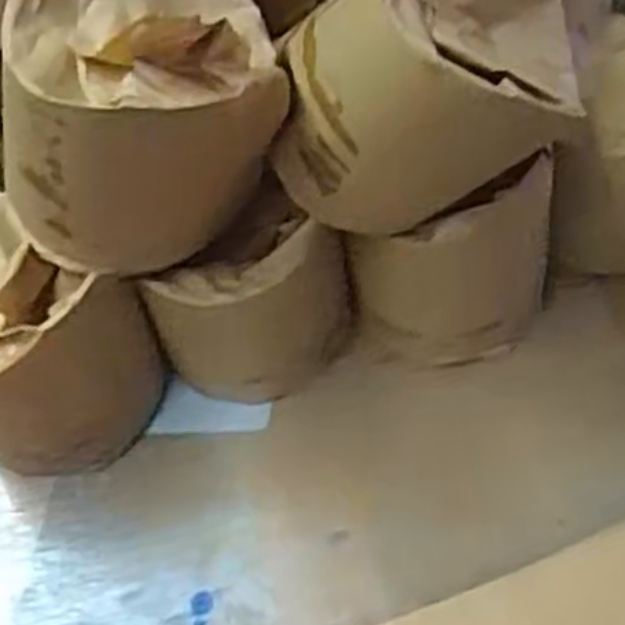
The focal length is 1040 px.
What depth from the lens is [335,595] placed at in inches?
18.68

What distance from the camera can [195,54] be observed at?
0.38 m

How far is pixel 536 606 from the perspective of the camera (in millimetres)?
432

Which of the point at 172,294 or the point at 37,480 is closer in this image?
the point at 172,294

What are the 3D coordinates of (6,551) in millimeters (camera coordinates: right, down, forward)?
(-144, 112, 506)

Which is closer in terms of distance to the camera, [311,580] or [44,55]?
[44,55]

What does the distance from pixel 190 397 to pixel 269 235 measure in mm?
112

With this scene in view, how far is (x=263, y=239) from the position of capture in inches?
18.39

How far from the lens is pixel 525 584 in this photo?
438 mm

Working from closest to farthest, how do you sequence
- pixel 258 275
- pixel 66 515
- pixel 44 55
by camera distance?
pixel 44 55, pixel 258 275, pixel 66 515

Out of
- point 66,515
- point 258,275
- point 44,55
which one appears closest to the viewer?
point 44,55

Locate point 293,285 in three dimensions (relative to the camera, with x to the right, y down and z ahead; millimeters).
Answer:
(-9, -13, 472)

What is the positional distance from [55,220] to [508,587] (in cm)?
24.0

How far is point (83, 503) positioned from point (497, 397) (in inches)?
8.32

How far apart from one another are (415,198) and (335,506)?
0.16m

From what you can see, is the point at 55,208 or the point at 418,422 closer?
the point at 55,208

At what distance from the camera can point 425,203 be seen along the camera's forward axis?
44.4 centimetres

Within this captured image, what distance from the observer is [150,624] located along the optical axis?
47.7 centimetres

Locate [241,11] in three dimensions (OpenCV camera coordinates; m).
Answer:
(-0.029, -0.124, 0.421)

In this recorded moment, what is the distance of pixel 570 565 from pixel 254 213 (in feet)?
0.66

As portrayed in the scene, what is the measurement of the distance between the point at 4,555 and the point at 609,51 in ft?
1.29

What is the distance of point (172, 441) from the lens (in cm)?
53.0

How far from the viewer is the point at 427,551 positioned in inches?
19.19
